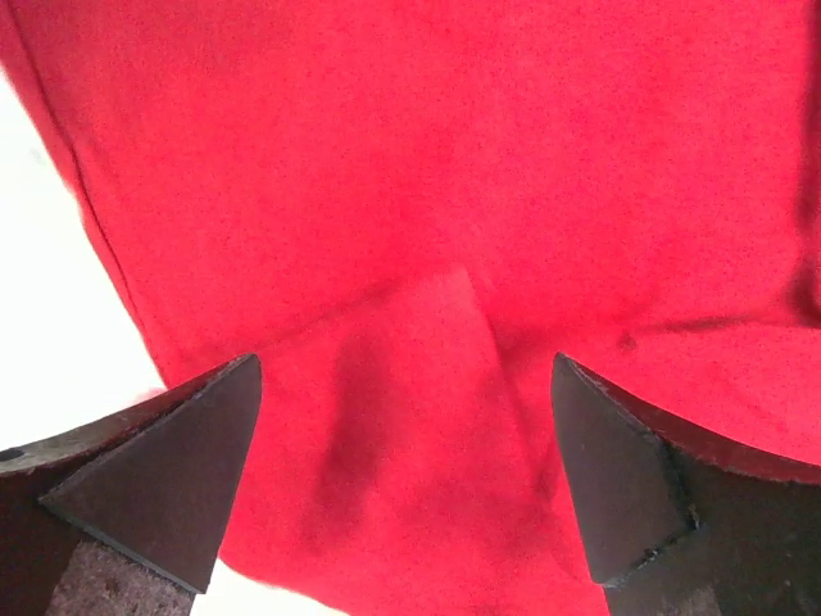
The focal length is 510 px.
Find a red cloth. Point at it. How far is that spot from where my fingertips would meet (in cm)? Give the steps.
Where the fingertips would meet: pixel (402, 368), depth: about 14.9 cm
Red cloth: pixel (280, 166), depth: about 19.0 cm
Ahead = object depth - fingertip depth = 19.0 - 14.9 = 4.1 cm
Right of the fingertips: about -4.8 cm
Down from the fingertips: about -7.1 cm
Straight-line distance = sqrt(ahead^2 + right^2 + down^2) = sqrt(4.1^2 + (-4.8)^2 + (-7.1)^2) = 9.5 cm
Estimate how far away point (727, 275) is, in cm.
19.1
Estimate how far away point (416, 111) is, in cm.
17.9
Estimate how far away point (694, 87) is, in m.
0.173
